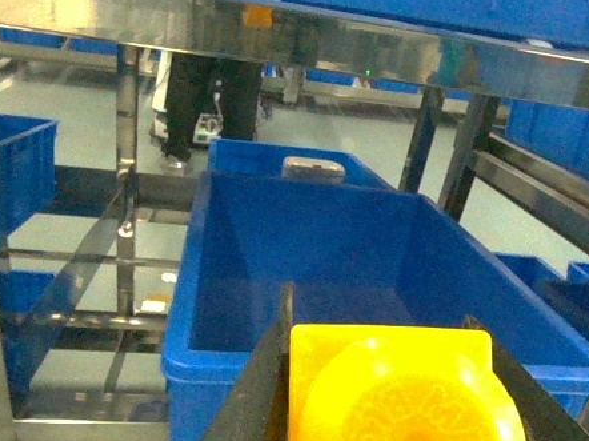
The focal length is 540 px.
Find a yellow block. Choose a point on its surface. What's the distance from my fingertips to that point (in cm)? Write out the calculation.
Where the fingertips would meet: pixel (368, 343), depth ≈ 10.0 cm
Yellow block: pixel (407, 440), depth ≈ 6.4 cm
Ahead = object depth - fingertip depth = 6.4 - 10.0 = -3.6 cm
Right of the fingertips ≈ 0.2 cm
Down from the fingertips ≈ 0.4 cm
Total distance = √(ahead² + right² + down²) = √((-3.6)² + 0.2² + 0.4²) = 3.6 cm
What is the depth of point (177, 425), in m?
0.395
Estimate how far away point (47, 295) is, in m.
0.641
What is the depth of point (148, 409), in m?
0.562
